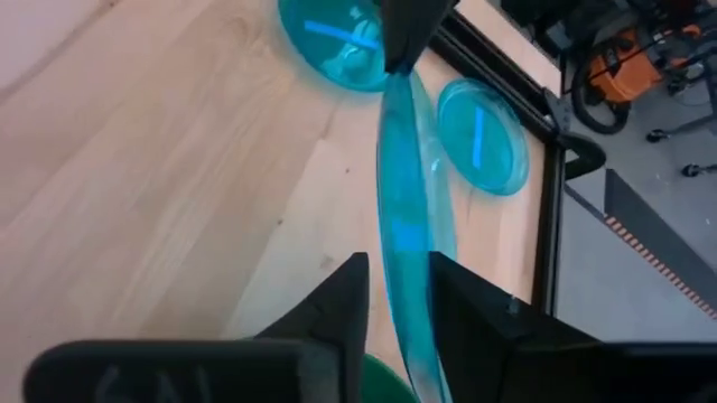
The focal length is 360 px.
Q1. Tell me the distance from the viewpoint to the point at <355, 92>. (Unit: centimeters) Answer in JSON.
A1. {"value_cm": 37.5}

Q2. What is the depth value of the point at <252, 157>, in centimeters? Answer in JSON.
A2. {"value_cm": 29.7}

Q3. Out of the point at <506, 330> and the point at <583, 253>, which is closer in? Answer in JSON.
A3. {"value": "point at <506, 330>"}

